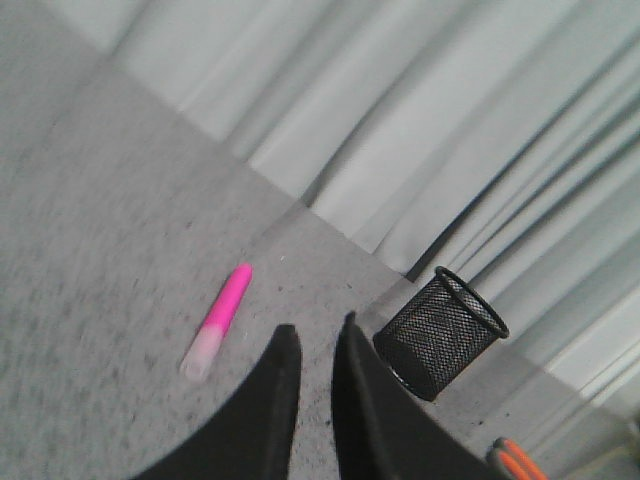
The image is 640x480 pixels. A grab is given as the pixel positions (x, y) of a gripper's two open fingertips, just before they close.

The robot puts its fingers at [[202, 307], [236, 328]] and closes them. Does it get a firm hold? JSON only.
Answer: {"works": true}

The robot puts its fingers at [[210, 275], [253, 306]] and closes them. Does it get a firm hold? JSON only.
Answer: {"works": true}

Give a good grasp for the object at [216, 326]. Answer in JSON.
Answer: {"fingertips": [[208, 287], [246, 315]]}

